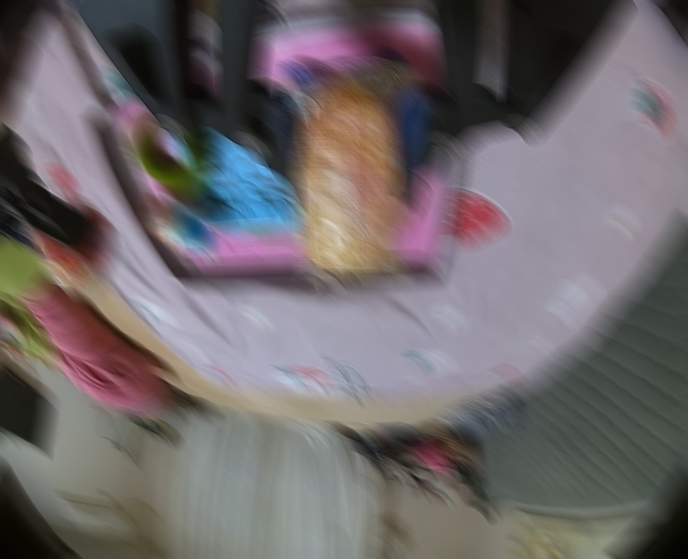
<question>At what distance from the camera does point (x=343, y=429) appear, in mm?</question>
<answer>1697 millimetres</answer>
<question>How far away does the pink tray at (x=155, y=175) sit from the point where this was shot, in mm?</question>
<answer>184 millimetres</answer>
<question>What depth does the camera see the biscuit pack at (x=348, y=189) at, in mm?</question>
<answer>97 millimetres</answer>
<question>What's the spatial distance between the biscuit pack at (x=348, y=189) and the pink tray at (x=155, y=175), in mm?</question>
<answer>202 millimetres</answer>
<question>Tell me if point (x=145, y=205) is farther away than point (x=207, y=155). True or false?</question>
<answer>true</answer>
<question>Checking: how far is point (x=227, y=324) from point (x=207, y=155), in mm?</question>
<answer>283 millimetres</answer>
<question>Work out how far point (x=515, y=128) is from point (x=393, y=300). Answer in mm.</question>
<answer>261 millimetres</answer>
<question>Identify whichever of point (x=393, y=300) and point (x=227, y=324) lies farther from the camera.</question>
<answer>point (x=227, y=324)</answer>
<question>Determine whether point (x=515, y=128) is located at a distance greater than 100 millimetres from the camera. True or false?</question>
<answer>false</answer>
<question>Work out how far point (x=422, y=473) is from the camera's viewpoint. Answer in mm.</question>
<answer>1214 millimetres</answer>
